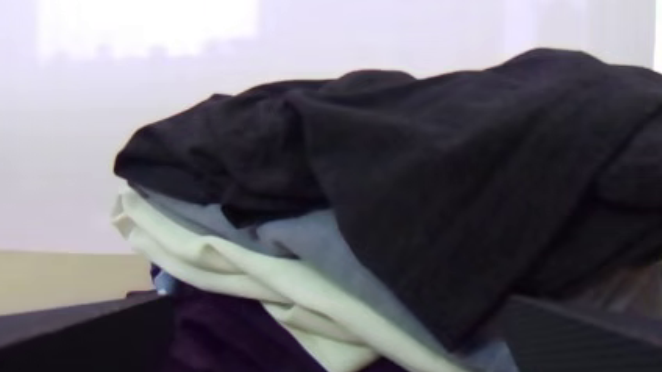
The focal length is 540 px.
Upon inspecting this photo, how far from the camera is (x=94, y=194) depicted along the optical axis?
2.116 ft

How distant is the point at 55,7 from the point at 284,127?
1.709 feet

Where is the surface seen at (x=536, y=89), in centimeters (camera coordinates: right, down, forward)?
(7.4, -3.5, 18.2)

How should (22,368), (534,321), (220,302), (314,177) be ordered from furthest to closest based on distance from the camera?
(220,302)
(314,177)
(534,321)
(22,368)

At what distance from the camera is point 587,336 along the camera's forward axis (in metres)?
0.074

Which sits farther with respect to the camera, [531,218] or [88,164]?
[88,164]

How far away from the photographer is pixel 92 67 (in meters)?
0.612

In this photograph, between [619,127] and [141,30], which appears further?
[141,30]

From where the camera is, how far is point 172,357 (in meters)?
0.310

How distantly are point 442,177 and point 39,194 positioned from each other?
631mm

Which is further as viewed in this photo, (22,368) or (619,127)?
(619,127)

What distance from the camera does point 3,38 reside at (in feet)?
1.938

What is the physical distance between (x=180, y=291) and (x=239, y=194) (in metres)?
0.111

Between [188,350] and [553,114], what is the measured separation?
233mm

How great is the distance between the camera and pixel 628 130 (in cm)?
15.3

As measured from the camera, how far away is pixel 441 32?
2.102 feet

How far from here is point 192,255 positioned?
0.916ft

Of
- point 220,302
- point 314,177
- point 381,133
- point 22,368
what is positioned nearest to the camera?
point 22,368

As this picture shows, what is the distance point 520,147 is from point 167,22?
0.547 meters

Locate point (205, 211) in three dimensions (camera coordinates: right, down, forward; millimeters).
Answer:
(-68, 14, 285)

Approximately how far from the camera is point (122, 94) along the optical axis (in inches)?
24.51

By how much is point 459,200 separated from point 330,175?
5.8cm

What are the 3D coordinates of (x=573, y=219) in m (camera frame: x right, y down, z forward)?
(0.073, 0.010, 0.151)
